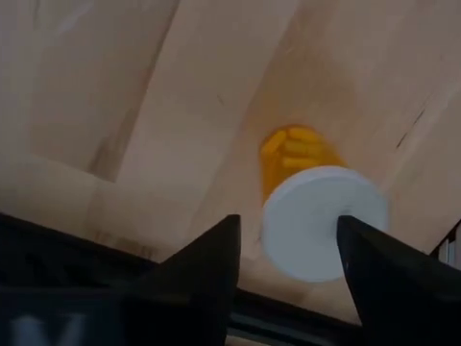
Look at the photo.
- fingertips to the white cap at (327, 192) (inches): 0.8
